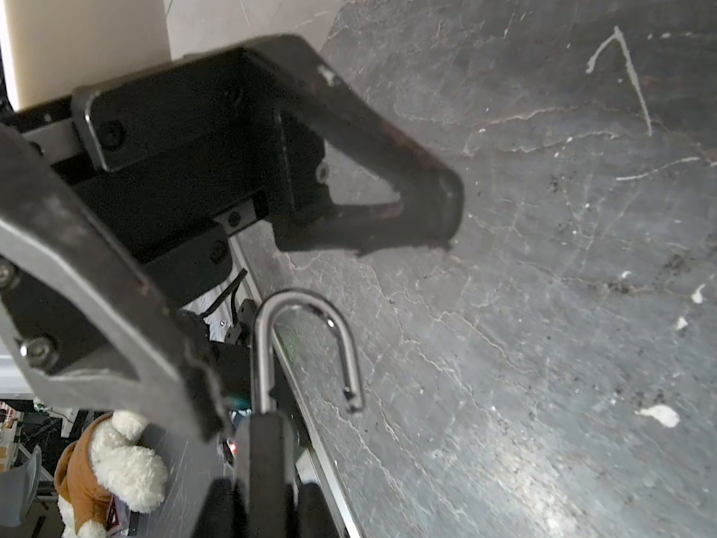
Q1. checking depth order, the point at (234, 23) or the dark padlock at (266, 463) nearer the camera? Use a full sentence.
A1. Of the two, the point at (234, 23) and the dark padlock at (266, 463), the one nearest the camera is the dark padlock at (266, 463).

Q2. Find which of the point at (581, 48) and the point at (204, 207) lies farther from the camera. Use a full sentence.
A2. In terms of distance to the camera, between the point at (581, 48) and the point at (204, 207) the larger belongs to the point at (581, 48).

Q3. Tell me the distance between the dark padlock at (266, 463) and the point at (700, 169). Use a full sentence.
A3. The real-world distance between the dark padlock at (266, 463) and the point at (700, 169) is approximately 24.3cm.

Q4. camera to the point at (678, 458) distance pls
Use a full sentence.
A4. Measured from the camera, the point at (678, 458) is 22.2cm away.

Q5. Estimate the real-world distance between the point at (678, 458) and the point at (395, 443). Use a full sentence.
A5. The actual distance between the point at (678, 458) and the point at (395, 443) is close to 15.7cm.

Q6. Is the point at (530, 497) further back in the scene than the point at (395, 443)?
A6. no

Q7. How far into the scene is the point at (700, 169), counting from the camera? Use a full sentence.
A7. Measured from the camera, the point at (700, 169) is 23.9cm away.

